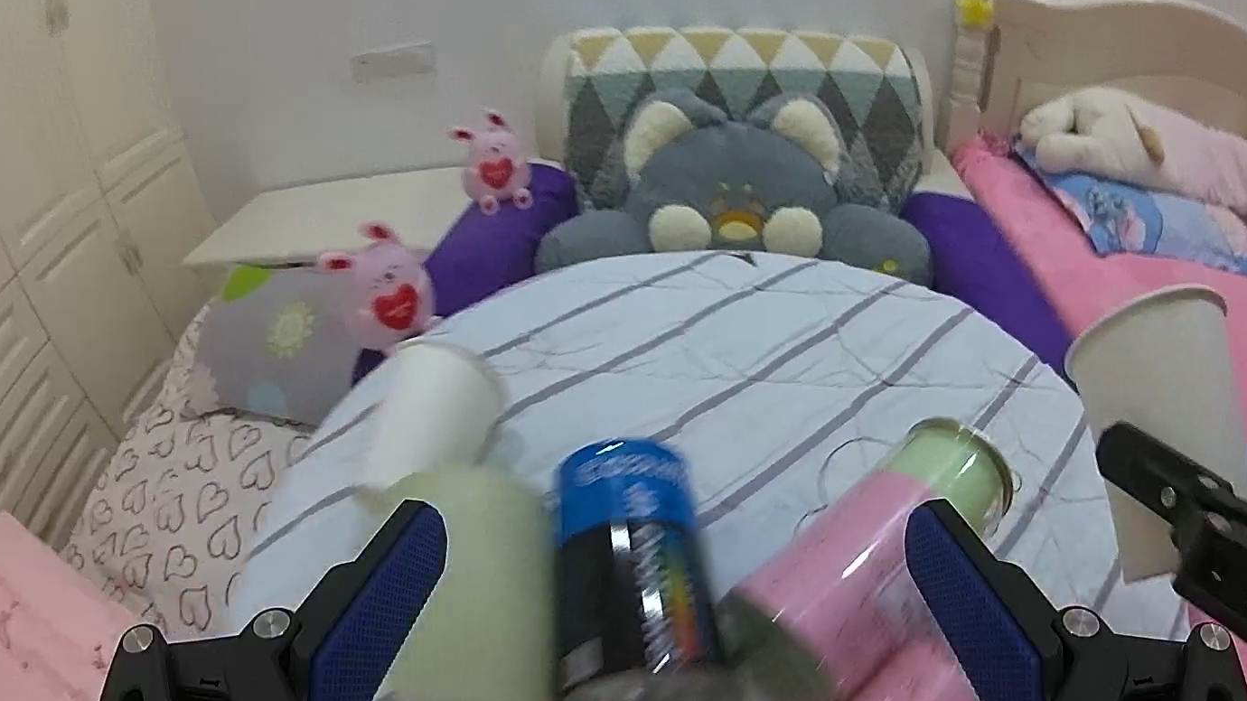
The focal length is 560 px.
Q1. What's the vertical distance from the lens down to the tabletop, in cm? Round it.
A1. 24

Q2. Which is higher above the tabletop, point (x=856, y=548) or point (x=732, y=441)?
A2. point (x=856, y=548)

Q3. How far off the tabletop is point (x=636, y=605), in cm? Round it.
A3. 6

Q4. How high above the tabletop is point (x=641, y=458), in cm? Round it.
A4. 6

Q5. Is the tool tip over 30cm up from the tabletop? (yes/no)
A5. No

